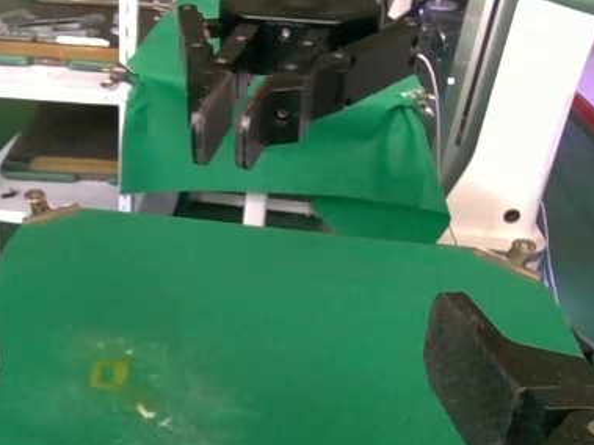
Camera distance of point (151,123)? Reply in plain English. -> In this image, the depth of point (151,123) is roughly 1.28 meters.
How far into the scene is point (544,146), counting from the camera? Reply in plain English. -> In camera coordinates, point (544,146) has a depth of 1.82 meters.
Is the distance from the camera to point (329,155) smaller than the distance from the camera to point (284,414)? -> no
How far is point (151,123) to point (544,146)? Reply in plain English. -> Measured point to point, point (151,123) and point (544,146) are 1.02 meters apart.
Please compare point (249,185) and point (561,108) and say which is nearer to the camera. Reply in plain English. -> Of the two, point (249,185) and point (561,108), the one nearest the camera is point (249,185).
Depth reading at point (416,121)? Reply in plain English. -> The photo places point (416,121) at a depth of 1.32 meters.
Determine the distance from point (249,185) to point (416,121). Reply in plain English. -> Measured in 3D, the distance from point (249,185) to point (416,121) is 0.33 meters.
